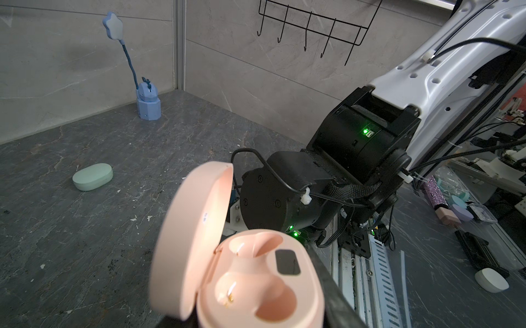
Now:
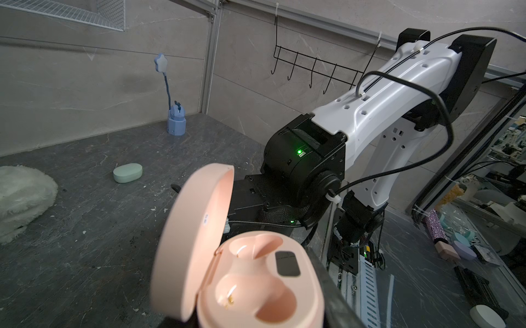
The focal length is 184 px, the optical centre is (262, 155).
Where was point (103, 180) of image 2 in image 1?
[62, 190]
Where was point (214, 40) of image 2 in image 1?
out of view
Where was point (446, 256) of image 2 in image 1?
[447, 222]
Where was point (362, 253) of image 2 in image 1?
[370, 232]
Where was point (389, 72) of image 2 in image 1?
moved
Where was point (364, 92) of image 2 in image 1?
moved
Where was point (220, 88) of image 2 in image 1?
[197, 58]
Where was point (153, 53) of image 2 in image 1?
[101, 14]
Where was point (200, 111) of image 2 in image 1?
[176, 87]
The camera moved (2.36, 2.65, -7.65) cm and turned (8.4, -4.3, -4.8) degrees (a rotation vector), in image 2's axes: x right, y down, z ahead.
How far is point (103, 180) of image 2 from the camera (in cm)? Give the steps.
In image 1: (62, 190)
Lens distortion: small
Without the rotation = (62, 190) rotated by (-8.4, 4.3, 4.8) degrees = (81, 199)
Shift in x = 81 - 103 = -22 px
Pixels from centre = 81 - 262 = -181 px
Depth = (focal length · move right - pixels from centre · move ahead) / shift = (184 · 2.36 - (-181) · (-7.65)) / (-22) = (434.24 - 1384.65) / (-22) = -950.41 / (-22) = 43.2 cm
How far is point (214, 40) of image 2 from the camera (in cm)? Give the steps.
In image 1: out of view, so can't triangulate
Depth by eye ≈ 82.6 cm
